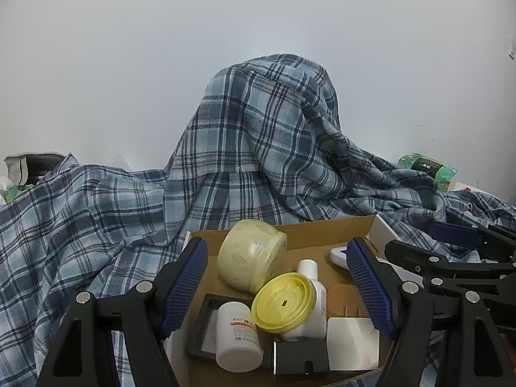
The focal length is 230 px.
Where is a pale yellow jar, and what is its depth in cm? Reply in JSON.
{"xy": [249, 254], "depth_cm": 19.2}
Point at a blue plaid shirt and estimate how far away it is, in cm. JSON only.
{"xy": [262, 149], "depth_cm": 26.8}
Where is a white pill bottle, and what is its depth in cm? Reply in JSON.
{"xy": [237, 337], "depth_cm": 13.1}
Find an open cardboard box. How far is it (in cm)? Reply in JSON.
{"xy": [330, 225], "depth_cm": 27.9}
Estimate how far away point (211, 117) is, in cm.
23.9
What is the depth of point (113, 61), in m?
0.293
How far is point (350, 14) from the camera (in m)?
0.360
